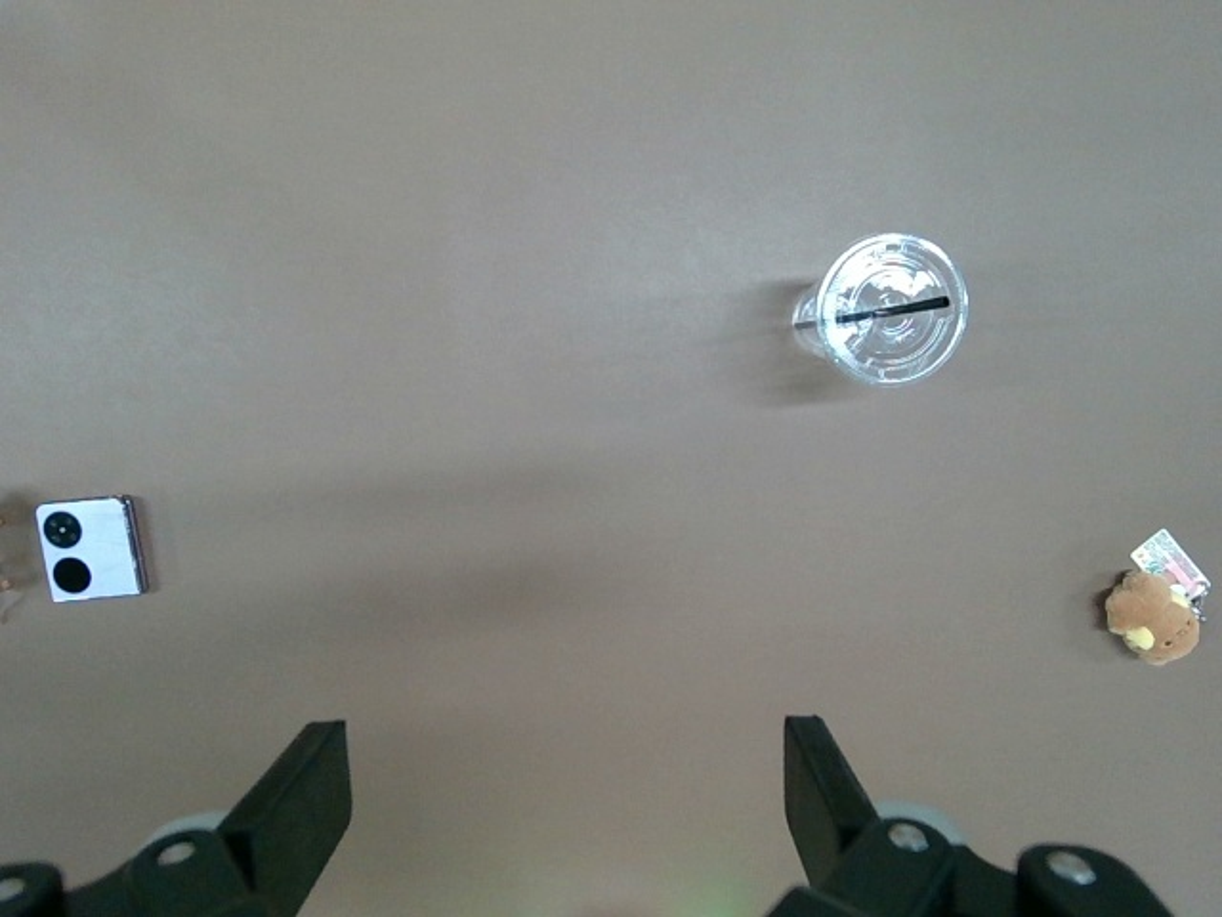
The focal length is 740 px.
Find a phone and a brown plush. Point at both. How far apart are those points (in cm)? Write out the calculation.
Phone: pixel (92, 553), depth ≈ 61.3 cm
Brown plush: pixel (1150, 618), depth ≈ 62.0 cm
Gap in the image plane ≈ 89.4 cm
Depth gap = 62.0 - 61.3 = 0.7 cm
Total distance = √(gap in the image plane² + depth gap²) = √(89.4² + 0.7²) = 89.4 cm
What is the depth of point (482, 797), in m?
0.667
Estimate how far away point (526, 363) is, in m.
0.613
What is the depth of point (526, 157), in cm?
59.0
